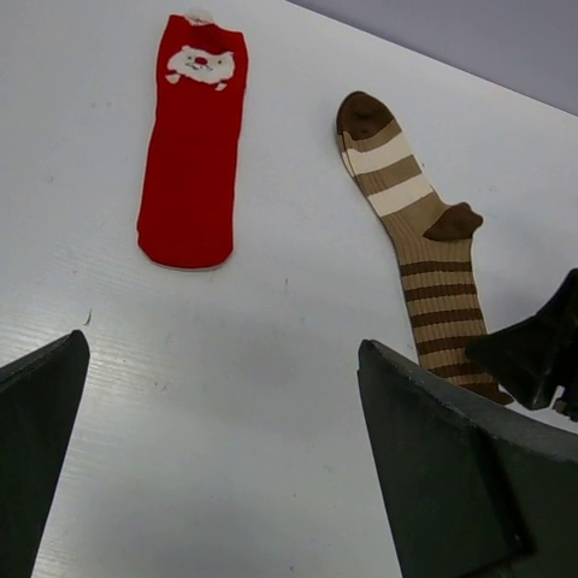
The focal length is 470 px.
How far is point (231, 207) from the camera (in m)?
0.412
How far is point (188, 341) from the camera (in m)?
0.376
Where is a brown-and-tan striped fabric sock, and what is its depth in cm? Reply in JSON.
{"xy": [430, 231], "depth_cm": 45.2}
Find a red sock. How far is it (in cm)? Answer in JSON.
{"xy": [187, 205], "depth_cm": 40.2}
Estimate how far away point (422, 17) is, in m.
0.484
